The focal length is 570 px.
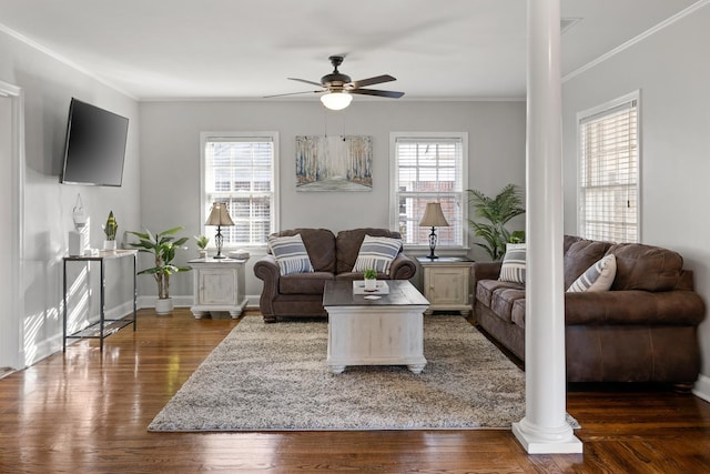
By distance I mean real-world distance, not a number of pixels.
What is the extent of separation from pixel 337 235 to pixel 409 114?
1799mm

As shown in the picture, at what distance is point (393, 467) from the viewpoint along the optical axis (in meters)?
2.71

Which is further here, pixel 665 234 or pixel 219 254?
pixel 219 254

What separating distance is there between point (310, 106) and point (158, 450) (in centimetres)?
509

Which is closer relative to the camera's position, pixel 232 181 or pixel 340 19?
pixel 340 19

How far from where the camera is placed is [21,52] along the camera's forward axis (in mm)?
4570

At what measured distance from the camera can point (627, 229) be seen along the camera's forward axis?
4.94m

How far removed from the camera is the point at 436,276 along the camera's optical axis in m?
6.63

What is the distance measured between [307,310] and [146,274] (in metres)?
2.35

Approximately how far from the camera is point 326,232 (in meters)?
6.91

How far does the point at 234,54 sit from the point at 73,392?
10.2 feet

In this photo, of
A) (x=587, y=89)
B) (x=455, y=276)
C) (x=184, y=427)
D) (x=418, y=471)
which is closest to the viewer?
(x=418, y=471)

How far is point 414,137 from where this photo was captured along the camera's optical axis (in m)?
7.20

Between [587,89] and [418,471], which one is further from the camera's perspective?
[587,89]

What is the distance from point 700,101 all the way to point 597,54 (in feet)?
4.77

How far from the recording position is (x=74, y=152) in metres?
5.08

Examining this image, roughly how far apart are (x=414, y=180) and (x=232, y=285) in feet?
8.63

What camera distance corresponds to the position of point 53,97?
16.6 feet

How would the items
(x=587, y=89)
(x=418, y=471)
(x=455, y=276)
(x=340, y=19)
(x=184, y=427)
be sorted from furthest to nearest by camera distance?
(x=455, y=276)
(x=587, y=89)
(x=340, y=19)
(x=184, y=427)
(x=418, y=471)

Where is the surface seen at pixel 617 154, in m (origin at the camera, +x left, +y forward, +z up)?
(-2.37, 5.11, 0.74)

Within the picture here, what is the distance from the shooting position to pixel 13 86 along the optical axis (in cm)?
440

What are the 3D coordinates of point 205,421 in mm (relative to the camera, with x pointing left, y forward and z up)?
(863, 3271, -1065)

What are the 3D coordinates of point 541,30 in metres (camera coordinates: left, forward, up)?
(-0.95, 2.87, 1.05)
